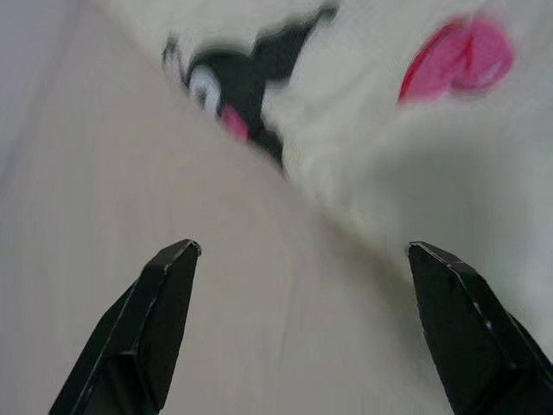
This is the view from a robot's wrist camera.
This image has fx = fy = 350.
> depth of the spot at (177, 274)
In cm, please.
Approximately 8.9 cm.
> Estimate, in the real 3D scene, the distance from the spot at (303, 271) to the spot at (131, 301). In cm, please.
Approximately 26.9 cm.
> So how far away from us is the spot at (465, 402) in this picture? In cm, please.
Approximately 7.6 cm.
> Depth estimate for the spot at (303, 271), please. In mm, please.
Approximately 334 mm.
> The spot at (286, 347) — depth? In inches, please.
Approximately 13.2 in.
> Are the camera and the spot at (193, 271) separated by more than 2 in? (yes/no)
Yes.
